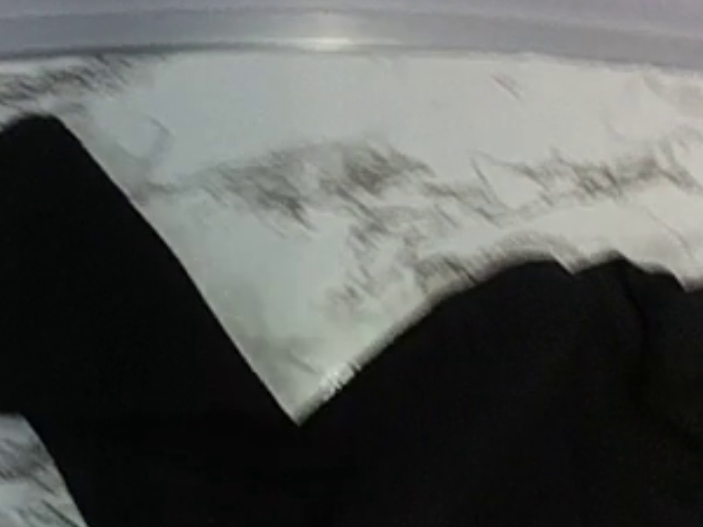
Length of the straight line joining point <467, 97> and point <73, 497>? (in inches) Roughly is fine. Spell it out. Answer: Ten inches.
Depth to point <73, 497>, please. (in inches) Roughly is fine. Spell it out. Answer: Eleven inches.
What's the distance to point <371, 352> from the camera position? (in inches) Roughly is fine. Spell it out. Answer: Thirteen inches.
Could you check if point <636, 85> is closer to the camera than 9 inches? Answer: No.
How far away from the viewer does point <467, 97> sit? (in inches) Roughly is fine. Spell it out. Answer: Fifteen inches.
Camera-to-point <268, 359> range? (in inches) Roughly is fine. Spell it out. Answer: Thirteen inches.
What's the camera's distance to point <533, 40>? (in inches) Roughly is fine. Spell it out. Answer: Sixteen inches.
